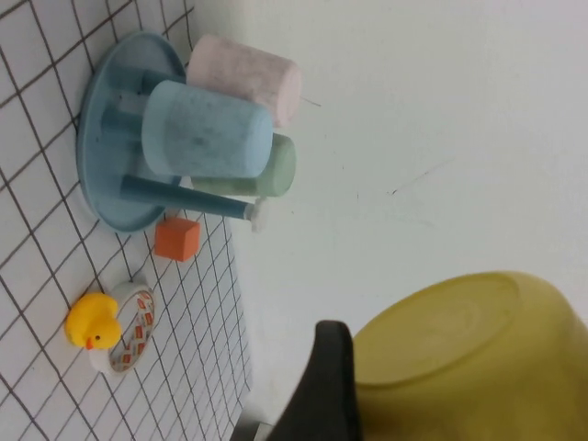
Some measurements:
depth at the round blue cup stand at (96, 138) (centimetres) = 43.3
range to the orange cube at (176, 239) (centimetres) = 55.9
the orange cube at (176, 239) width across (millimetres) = 47
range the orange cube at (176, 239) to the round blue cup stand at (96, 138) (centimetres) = 15.3
